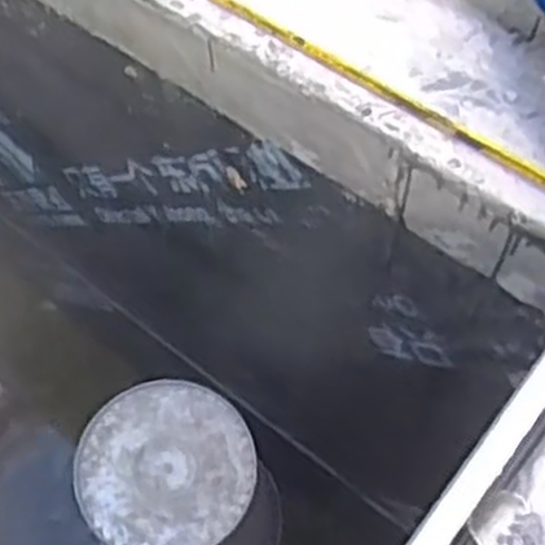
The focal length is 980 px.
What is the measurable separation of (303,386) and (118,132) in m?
0.425

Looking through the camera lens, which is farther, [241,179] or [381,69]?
[241,179]

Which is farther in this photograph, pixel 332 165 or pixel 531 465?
pixel 332 165

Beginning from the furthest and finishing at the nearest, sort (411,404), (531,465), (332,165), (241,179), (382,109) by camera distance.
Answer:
(411,404) > (241,179) > (332,165) > (382,109) > (531,465)

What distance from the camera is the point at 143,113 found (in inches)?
42.54

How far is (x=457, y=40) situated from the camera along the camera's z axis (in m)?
0.871

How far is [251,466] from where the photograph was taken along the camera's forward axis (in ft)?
4.627

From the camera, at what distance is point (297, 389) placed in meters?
1.362

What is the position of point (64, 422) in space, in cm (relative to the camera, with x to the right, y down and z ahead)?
(-36.6, 26.3, 171.7)

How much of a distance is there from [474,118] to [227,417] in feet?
2.417

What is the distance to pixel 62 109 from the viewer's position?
122.5 centimetres

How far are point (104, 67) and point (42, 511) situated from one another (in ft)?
2.886

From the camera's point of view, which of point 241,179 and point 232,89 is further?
point 241,179

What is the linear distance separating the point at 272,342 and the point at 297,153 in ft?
1.369

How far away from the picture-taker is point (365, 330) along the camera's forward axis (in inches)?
43.93

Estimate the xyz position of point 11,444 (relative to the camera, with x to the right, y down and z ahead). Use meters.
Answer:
(-0.441, 0.290, 1.647)

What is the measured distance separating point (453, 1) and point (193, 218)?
0.449 meters

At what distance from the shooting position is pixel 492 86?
0.844 m

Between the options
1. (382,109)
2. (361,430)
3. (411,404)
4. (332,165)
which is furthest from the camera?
(361,430)

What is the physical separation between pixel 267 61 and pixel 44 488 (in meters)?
1.042

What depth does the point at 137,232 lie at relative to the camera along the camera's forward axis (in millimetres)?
1348

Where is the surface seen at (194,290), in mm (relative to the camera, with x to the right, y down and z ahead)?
(-106, 24, 1336)

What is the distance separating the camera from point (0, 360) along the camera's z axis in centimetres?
186.7
